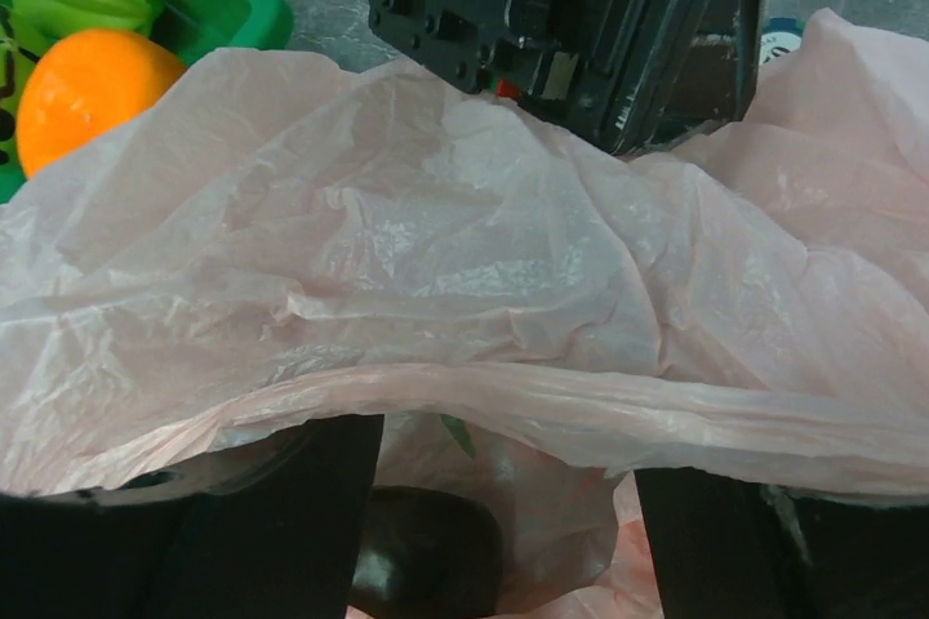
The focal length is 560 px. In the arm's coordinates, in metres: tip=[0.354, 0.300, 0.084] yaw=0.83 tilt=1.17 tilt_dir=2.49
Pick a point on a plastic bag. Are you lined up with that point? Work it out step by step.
Plastic bag: pixel (334, 244)
Going straight down, the gripper lands at: (503, 375)
Gap right in the picture ~ -0.023 m
Gap up in the picture ~ 0.017 m
Picture right, in the arm's axes = (cos(yaw), sin(yaw)) = (cos(0.83), sin(0.83)) = (0.675, 0.738)
Picture up, in the arm's axes = (-sin(yaw), cos(yaw)) = (-0.738, 0.675)
Move = gap right * picture right + gap up * picture up = -0.023 * (0.675, 0.738) + 0.017 * (-0.738, 0.675) = (-0.028, -0.005) m
Target = tip + move = (0.354, 0.300) + (-0.028, -0.005) = (0.326, 0.295) m
Length of the move = sqrt((-0.028)**2 + (-0.005)**2) = 0.028 m
Lined up (within 0.02 m)? 0.028 >= 0.02, so no
